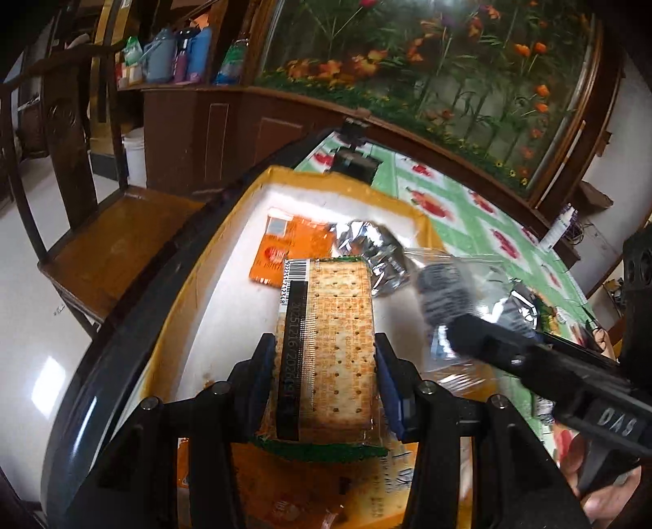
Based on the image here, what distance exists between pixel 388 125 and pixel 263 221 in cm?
116.1

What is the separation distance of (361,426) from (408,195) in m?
0.403

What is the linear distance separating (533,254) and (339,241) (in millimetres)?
581

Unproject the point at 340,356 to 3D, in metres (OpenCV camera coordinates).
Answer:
(0.007, 0.036, 0.104)

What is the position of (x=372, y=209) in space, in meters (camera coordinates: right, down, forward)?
(0.053, -0.071, 0.269)

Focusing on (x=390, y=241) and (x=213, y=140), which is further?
(x=213, y=140)

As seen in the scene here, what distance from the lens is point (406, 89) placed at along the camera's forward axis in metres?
0.977

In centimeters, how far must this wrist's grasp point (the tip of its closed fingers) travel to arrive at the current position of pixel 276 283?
6.6

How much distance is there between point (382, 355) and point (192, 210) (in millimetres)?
688

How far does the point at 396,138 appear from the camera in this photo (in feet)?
3.619

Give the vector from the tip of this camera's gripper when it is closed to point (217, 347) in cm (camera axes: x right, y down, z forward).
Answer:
(-6.6, 1.1, 1.0)

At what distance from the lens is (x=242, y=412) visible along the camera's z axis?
6.8 centimetres

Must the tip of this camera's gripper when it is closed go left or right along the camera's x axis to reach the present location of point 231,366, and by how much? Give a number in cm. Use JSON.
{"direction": "left", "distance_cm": 5.6}

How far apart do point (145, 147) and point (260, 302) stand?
1.643 metres

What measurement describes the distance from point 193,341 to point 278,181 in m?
0.187

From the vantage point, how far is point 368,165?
29.5cm

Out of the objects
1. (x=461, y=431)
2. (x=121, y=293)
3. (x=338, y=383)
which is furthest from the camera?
(x=121, y=293)

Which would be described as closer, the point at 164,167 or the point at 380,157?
the point at 380,157

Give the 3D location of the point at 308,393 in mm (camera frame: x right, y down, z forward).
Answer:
(-7, 49, 94)

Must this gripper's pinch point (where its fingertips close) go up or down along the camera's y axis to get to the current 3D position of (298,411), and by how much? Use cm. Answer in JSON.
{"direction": "down", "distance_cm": 2.1}

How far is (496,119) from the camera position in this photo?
954 millimetres

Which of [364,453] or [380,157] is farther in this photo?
[380,157]

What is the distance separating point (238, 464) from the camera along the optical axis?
8.8 cm

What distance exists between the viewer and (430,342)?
0.131m

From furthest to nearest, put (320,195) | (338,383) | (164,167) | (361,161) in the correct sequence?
(164,167) > (361,161) > (320,195) > (338,383)

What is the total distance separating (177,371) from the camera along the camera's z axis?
0.370 feet

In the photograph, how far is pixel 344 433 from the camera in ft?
0.278
